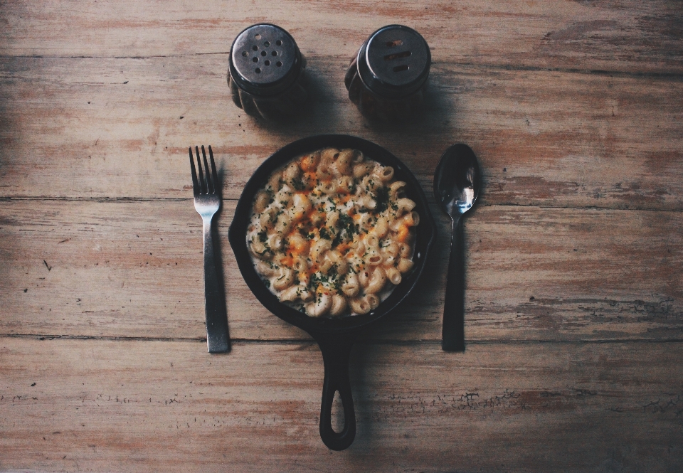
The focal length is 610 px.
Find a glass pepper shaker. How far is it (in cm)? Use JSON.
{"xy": [267, 72], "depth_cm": 48.3}
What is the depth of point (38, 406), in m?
0.55
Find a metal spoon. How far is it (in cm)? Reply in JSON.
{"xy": [455, 205], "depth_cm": 54.5}
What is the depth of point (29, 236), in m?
0.55
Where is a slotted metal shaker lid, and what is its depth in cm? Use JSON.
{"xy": [394, 61], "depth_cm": 48.1}
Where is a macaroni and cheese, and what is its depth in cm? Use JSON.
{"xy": [332, 233], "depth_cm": 51.8}
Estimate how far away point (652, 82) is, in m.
0.57
